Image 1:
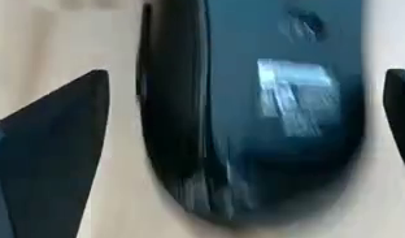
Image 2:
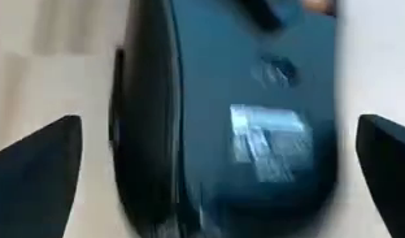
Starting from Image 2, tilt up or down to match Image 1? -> down
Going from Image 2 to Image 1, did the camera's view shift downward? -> yes
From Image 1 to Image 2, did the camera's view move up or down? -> up
